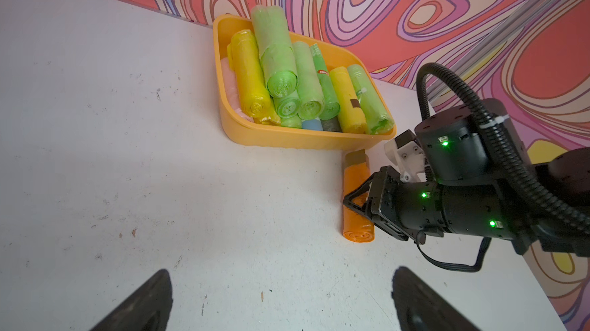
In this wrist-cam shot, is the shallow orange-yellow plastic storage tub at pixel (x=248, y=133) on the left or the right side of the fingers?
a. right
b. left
b. left
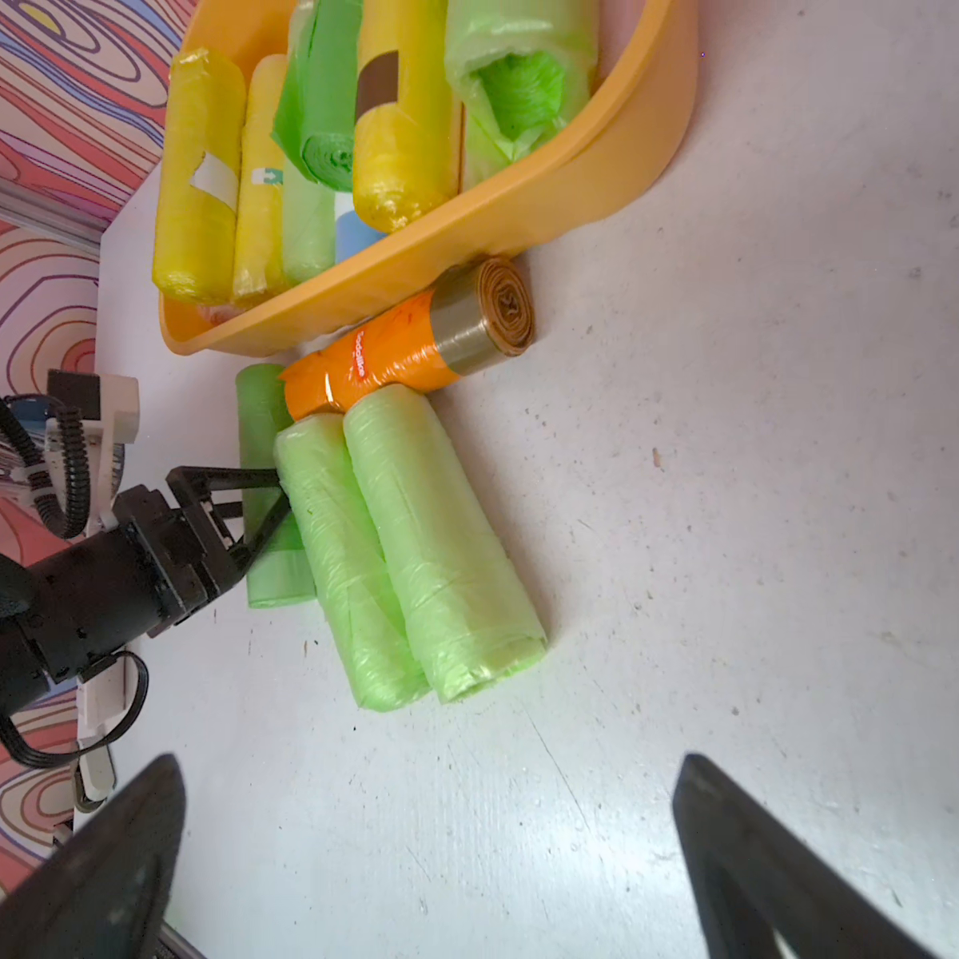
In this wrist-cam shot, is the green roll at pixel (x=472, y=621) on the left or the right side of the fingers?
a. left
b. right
b. right
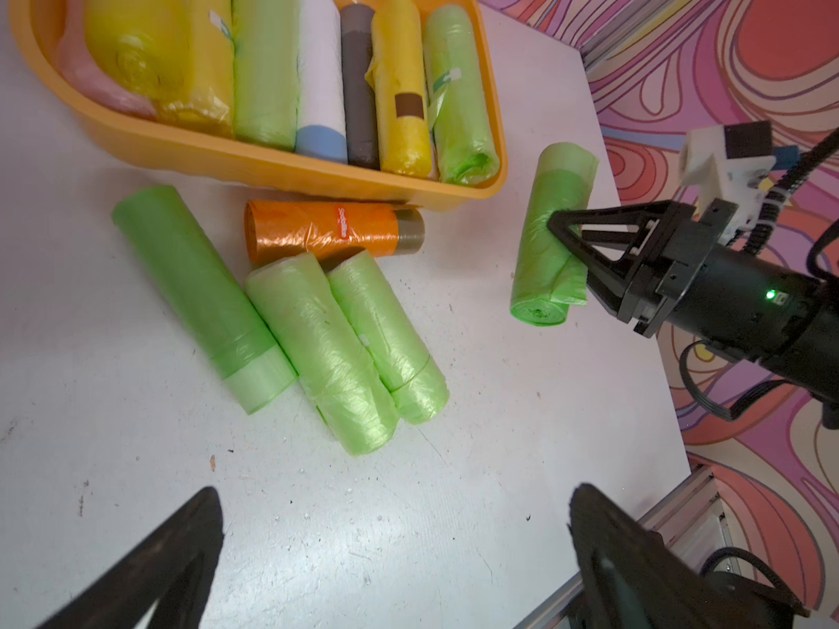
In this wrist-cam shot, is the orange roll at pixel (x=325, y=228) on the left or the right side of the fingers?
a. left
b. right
a. left
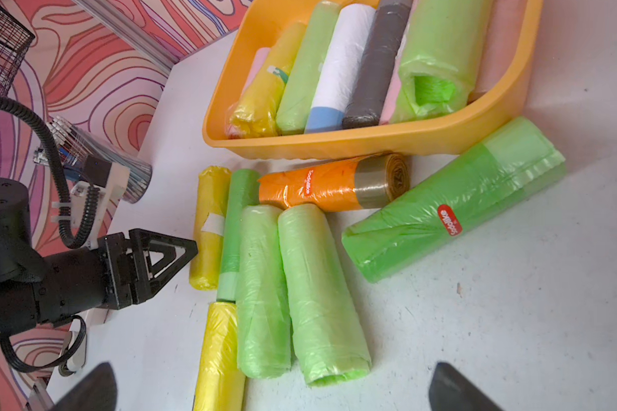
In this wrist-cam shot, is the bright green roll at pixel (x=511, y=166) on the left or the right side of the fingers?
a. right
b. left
a. right
